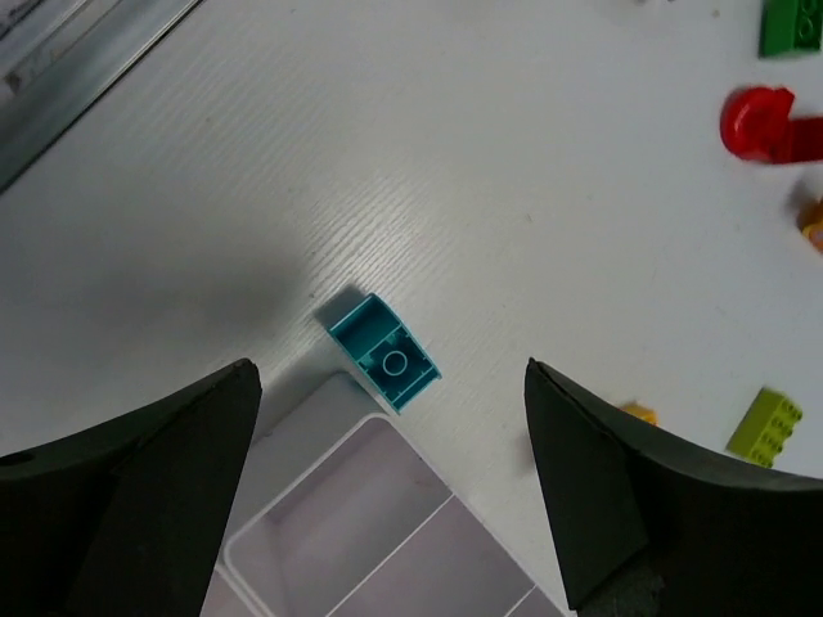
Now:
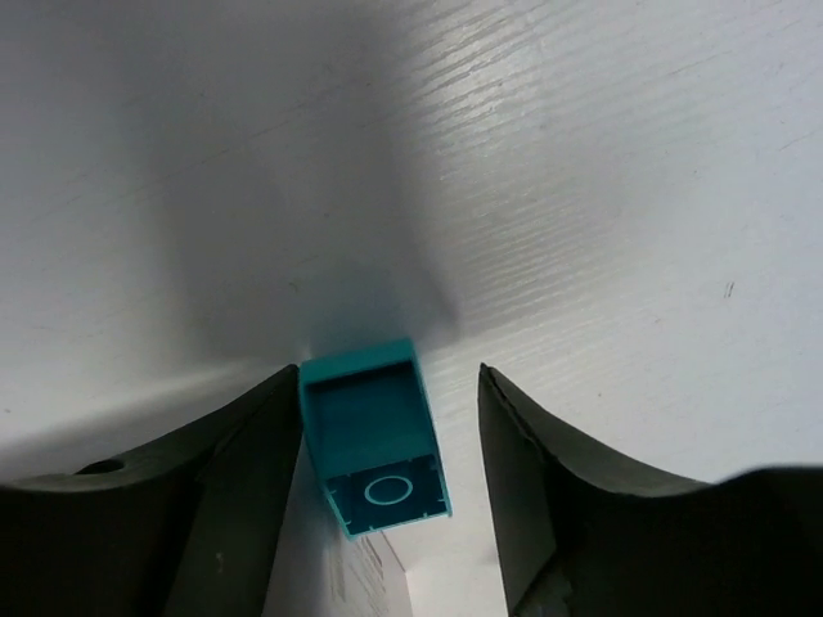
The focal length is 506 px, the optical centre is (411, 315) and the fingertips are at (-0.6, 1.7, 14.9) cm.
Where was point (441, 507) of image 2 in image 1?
[433, 373]
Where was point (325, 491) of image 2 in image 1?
[361, 369]
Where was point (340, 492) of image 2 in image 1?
[370, 370]
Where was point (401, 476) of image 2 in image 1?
[399, 351]
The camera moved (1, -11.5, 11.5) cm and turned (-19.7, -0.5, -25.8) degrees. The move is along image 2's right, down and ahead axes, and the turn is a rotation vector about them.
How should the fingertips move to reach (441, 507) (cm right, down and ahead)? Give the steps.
In image 1: (433, 373)
Lens distortion: small
Corrected for the turn = (433, 373) rotated by (19.7, 0.5, 25.8) degrees = (449, 208)
Shift in y = 208 - 507 = -299 px
Pixels from centre = 208 - 315 = -107 px
Depth = (focal length * move down - pixels from centre * move ahead) / shift = (506 * (-11.5) - (-107) * 11.5) / (-299) = (-5819 - (-1230.5)) / (-299) = -4588.5 / (-299) = 15.3 cm
Right of the camera = (x - centre x) * depth / focal length = (441 - 411) * 15.3 / 506 = 0.9 cm
Down from the camera = (y - centre y) * depth / focal length = (507 - 315) * 15.3 / 506 = 5.8 cm
Offset = (right, down, depth) - fingertips = (0.9, 5.8, 15.3) - (-0.6, 1.7, 14.9) = (1.5, 4.1, 0.4) cm
Between the fingers? no
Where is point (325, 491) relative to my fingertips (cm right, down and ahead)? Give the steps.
In image 1: (361, 369)
Lens distortion: small
Corrected for the turn = (361, 369) rotated by (19.7, 0.5, 25.8) degrees = (385, 171)
Shift in y = 171 - 491 = -320 px
Pixels from centre = 171 - 315 = -144 px
Depth = (focal length * move down - pixels from centre * move ahead) / shift = (506 * (-11.5) - (-144) * 11.5) / (-320) = (-5819 - (-1656)) / (-320) = -4163 / (-320) = 13.0 cm
Right of the camera = (x - centre x) * depth / focal length = (325 - 411) * 13.0 / 506 = -2.2 cm
Down from the camera = (y - centre y) * depth / focal length = (491 - 315) * 13.0 / 506 = 4.5 cm
Offset = (right, down, depth) - fingertips = (-2.2, 4.5, 13.0) - (-0.6, 1.7, 14.9) = (-1.6, 2.8, -1.9) cm
Between the fingers? maybe
